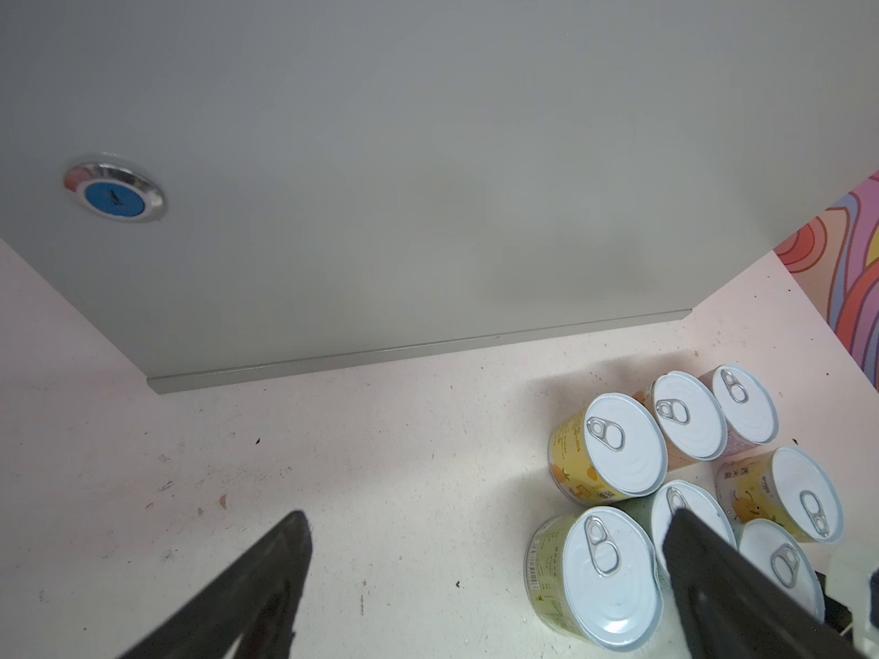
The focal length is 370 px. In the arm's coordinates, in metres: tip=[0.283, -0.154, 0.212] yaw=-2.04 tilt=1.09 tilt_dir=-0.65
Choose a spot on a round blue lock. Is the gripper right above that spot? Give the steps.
Round blue lock: at (109, 197)
Going straight down, the gripper lands at: (387, 572)
Offset right in the image: about -0.136 m
Offset up in the image: about 0.102 m
Image right, in the arm's axes = (cos(yaw), sin(yaw)) = (cos(-2.04), sin(-2.04)) = (-0.452, -0.892)
Image up, in the arm's axes = (-sin(yaw), cos(yaw)) = (0.892, -0.452)
Move = offset right * image right + offset up * image up = -0.136 * (-0.452, -0.892) + 0.102 * (0.892, -0.452) = (0.152, 0.075) m
Goal = tip + move = (0.283, -0.154) + (0.152, 0.075) = (0.435, -0.079) m
Length of the move = sqrt(0.152^2 + 0.075^2) = 0.169 m
Lined up (within 0.02 m)? 0.169 >= 0.02, so no
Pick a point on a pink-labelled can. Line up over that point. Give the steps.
Pink-labelled can: at (743, 396)
Going straight down, the gripper lands at: (387, 572)
Offset right in the image: about 0.313 m
Offset up in the image: about 0.133 m
Image right, in the arm's axes = (cos(yaw), sin(yaw)) = (cos(-2.04), sin(-2.04)) = (-0.452, -0.892)
Image up, in the arm's axes = (-sin(yaw), cos(yaw)) = (0.892, -0.452)
Move = offset right * image right + offset up * image up = 0.313 * (-0.452, -0.892) + 0.133 * (0.892, -0.452) = (-0.023, -0.339) m
Goal = tip + move = (0.283, -0.154) + (-0.023, -0.339) = (0.260, -0.493) m
Length of the move = sqrt((-0.023)^2 + (-0.339)^2) = 0.340 m
Lined up to begin with (within 0.02 m)? 0.340 >= 0.02, so no
